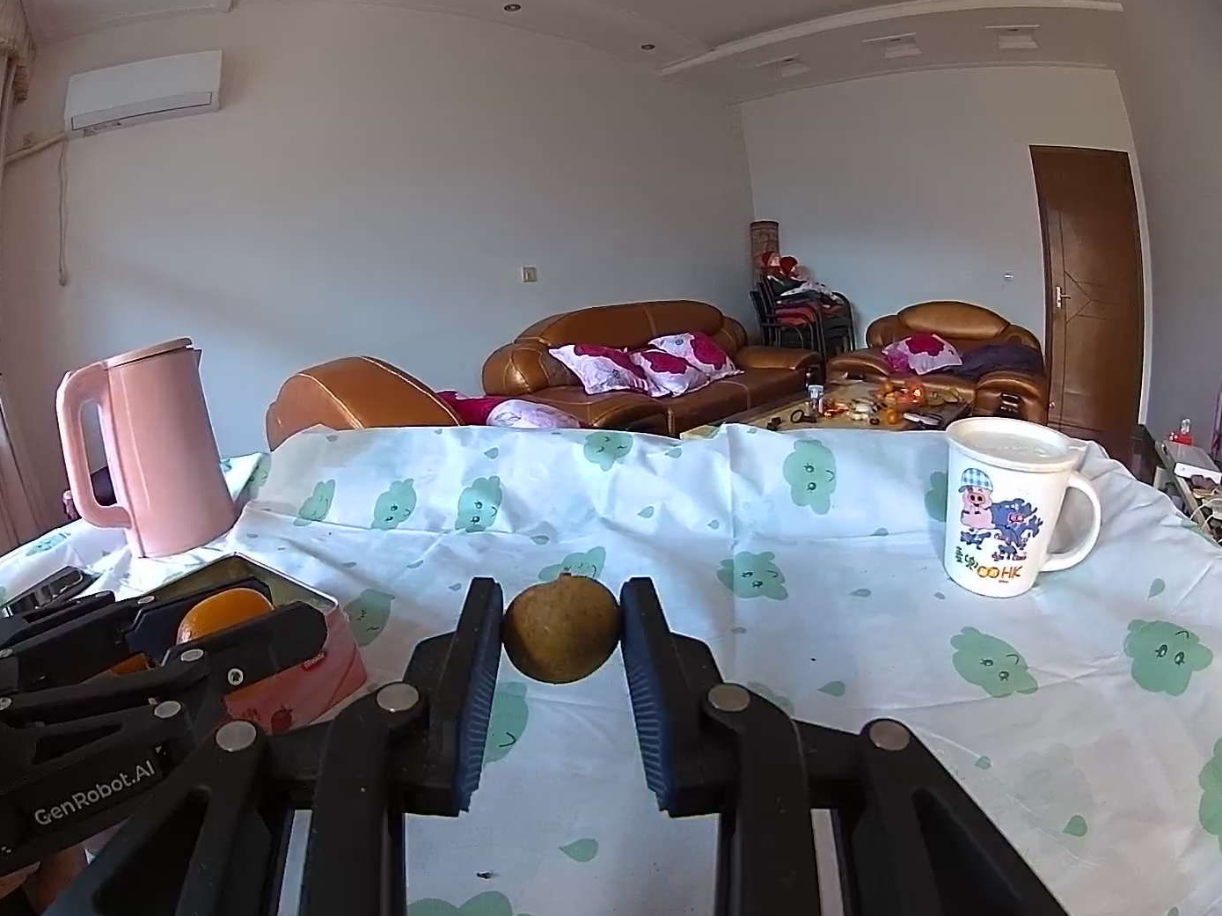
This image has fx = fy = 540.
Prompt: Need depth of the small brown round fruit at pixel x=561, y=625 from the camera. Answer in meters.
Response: 0.108

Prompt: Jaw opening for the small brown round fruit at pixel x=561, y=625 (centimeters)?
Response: 2.6

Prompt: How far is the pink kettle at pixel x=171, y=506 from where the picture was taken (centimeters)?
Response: 45.6

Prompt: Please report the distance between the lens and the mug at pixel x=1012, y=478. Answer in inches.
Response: 9.0

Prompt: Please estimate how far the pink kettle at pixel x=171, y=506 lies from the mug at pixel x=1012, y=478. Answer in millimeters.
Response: 702

